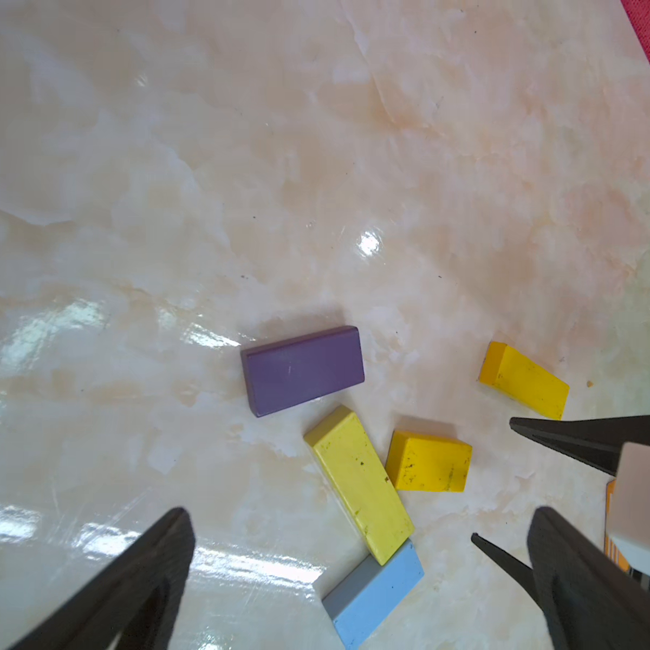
i wonder if the long yellow block located at (x=339, y=441) is wider than 0.7 in
Write 1 for yes and 0 for no.
1

